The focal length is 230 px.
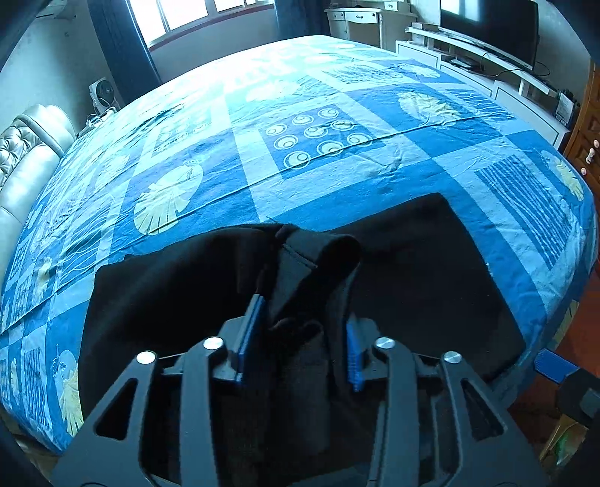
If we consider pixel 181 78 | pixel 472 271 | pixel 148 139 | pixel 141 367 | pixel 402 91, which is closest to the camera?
pixel 141 367

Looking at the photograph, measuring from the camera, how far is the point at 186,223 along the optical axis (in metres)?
0.246

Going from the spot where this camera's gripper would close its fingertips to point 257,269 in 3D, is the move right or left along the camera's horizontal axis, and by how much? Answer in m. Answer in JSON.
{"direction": "left", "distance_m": 0.025}

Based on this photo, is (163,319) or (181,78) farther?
(181,78)

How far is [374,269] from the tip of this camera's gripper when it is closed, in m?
0.060

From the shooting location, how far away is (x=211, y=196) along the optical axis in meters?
0.263

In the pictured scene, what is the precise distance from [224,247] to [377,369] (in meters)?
0.117

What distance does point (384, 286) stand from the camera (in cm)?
14.8

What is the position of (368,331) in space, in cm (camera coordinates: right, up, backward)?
(2.7, -3.5, -8.3)

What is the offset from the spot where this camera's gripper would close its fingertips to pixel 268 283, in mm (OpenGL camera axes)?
(-18, 11, -2)

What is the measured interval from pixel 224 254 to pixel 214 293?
2.6cm

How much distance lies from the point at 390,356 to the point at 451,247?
13.2 centimetres

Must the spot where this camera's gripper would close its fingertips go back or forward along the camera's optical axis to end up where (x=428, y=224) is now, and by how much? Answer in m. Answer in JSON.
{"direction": "forward", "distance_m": 0.032}

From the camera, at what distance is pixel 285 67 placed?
561 mm

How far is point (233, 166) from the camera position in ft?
0.954

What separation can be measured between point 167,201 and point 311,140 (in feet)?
0.706

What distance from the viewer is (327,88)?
1.323 feet

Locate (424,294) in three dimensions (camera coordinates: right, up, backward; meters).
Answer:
(0.085, -0.035, -0.138)

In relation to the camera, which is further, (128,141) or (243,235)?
(128,141)

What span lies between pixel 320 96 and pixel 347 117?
112 millimetres

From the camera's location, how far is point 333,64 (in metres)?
0.529

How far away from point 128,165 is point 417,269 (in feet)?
1.822

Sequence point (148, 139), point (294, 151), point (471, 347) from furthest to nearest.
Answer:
1. point (148, 139)
2. point (294, 151)
3. point (471, 347)

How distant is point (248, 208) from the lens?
0.794 ft

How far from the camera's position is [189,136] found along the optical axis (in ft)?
1.261

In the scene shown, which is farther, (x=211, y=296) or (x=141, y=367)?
(x=211, y=296)

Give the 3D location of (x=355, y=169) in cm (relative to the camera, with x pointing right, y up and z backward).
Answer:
(6.4, 8.4, -25.0)
